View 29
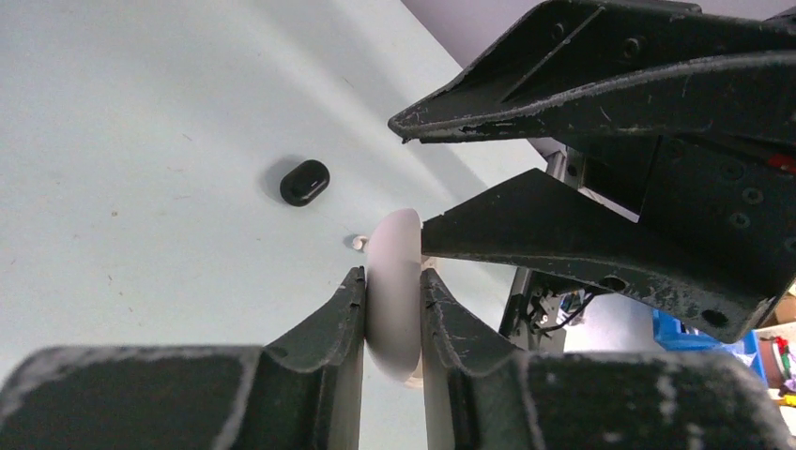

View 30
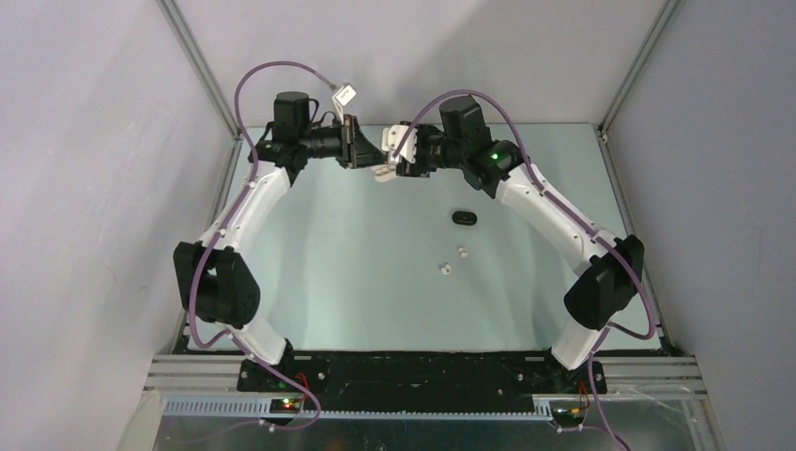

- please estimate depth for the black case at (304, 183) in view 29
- roughly 0.449 meters
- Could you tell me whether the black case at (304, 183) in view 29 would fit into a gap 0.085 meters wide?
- yep
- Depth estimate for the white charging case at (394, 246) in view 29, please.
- roughly 0.139 meters
